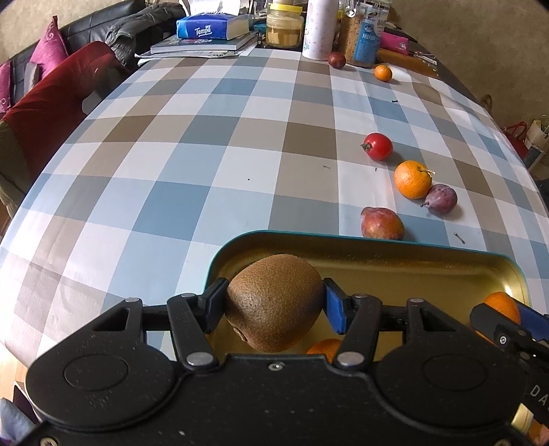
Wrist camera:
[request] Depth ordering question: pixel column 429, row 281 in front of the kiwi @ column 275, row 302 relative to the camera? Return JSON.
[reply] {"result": false}
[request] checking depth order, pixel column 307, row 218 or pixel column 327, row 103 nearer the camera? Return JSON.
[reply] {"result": "pixel column 307, row 218"}
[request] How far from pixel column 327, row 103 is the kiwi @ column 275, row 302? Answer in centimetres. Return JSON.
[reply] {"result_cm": 33}
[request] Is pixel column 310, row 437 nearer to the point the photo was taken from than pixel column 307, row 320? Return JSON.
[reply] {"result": true}
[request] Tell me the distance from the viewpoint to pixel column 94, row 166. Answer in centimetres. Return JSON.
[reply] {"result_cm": 26}
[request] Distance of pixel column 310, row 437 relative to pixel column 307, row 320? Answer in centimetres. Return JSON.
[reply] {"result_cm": 9}
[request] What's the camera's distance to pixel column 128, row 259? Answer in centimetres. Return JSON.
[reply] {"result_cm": 20}
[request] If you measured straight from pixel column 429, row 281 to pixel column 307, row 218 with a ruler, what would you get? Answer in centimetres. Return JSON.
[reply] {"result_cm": 13}
